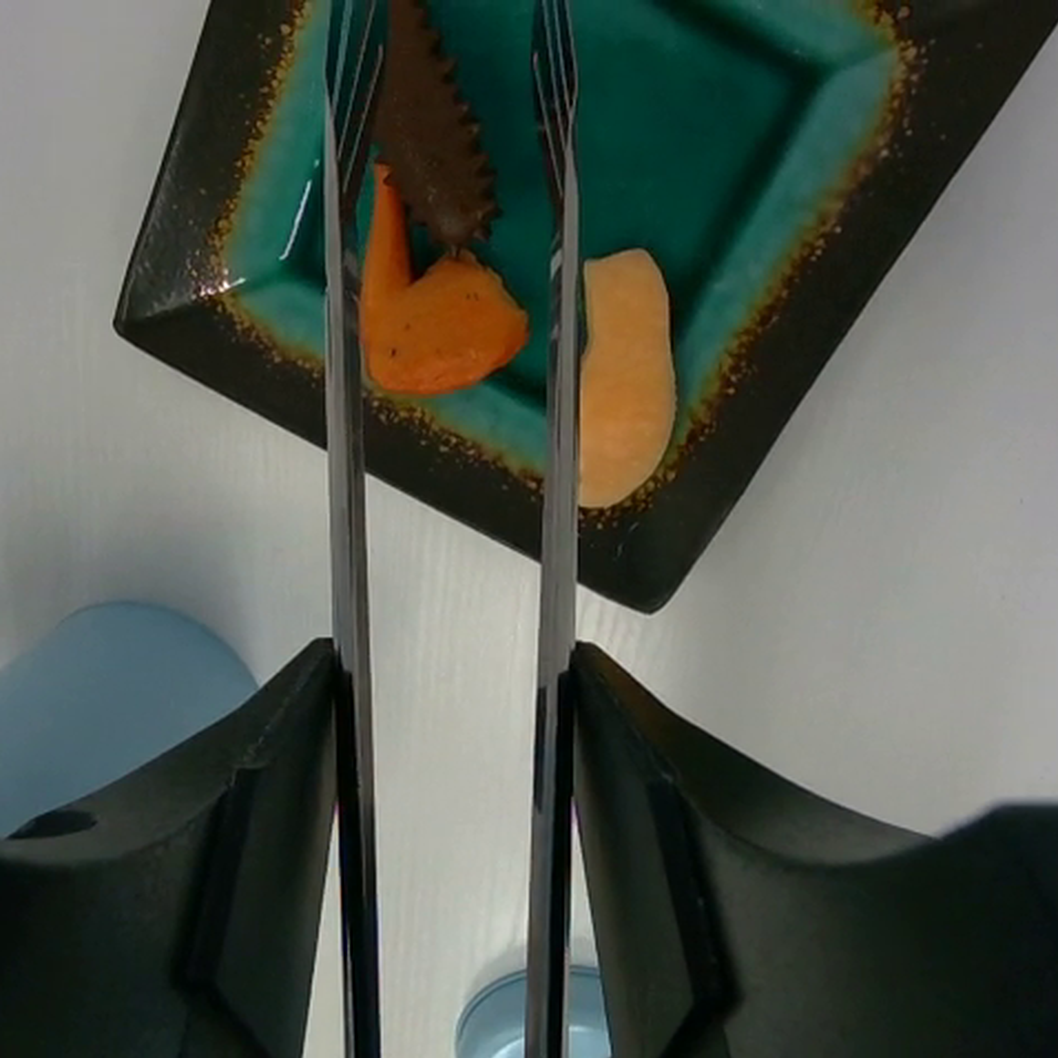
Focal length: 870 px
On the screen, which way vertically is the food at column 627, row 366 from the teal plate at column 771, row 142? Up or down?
Down

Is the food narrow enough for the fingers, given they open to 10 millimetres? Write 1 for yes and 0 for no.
0

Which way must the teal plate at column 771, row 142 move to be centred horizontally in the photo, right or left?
Left

